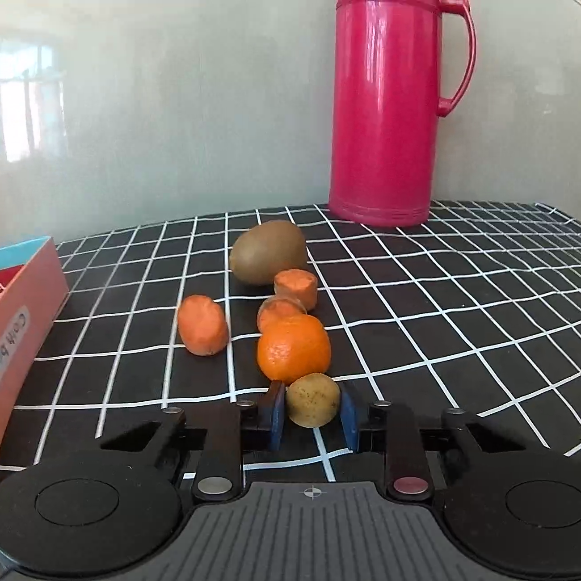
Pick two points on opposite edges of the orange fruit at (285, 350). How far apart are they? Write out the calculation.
Physical size ≈ 3.9 cm
Opposite edges: (257, 361), (328, 336)
Size in the image = √((328 − 257)² + (361 − 336)²) = 75 px
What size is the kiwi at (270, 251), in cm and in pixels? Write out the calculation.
Physical size ≈ 6.1 cm
Opposite edges: (232, 270), (303, 236)
Size in the image = √((303 − 232)² + (270 − 236)²) = 79 px
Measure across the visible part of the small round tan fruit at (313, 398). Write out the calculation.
Physical size ≈ 2.4 cm
Opposite edges: (313, 373), (313, 427)
Size in the image = 427 − 373 = 54 px
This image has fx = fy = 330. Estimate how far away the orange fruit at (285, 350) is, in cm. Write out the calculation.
Distance from the camera = focal length × physical size ÷ size in the image = 330 × 3.9 ÷ 75 = 17.2 cm
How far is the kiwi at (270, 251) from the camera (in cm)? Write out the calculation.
Distance from the camera = focal length × physical size ÷ size in the image = 330 × 6.1 ÷ 79 = 25.5 cm
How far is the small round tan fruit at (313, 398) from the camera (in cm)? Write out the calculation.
Distance from the camera = focal length × physical size ÷ size in the image = 330 × 2.4 ÷ 54 = 14.7 cm
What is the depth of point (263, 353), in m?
0.17
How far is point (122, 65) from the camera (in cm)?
29.3
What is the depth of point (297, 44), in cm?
33.8
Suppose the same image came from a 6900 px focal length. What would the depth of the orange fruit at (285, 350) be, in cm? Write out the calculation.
Distance from the camera = focal length × physical size ÷ size in the image = 6900 × 3.9 ÷ 75 = 358.8 cm
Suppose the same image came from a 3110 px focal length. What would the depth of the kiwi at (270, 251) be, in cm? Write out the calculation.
Distance from the camera = focal length × physical size ÷ size in the image = 3110 × 6.1 ÷ 79 = 240.1 cm
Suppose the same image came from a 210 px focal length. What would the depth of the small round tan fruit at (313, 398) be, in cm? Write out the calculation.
Distance from the camera = focal length × physical size ÷ size in the image = 210 × 2.4 ÷ 54 = 9.3 cm
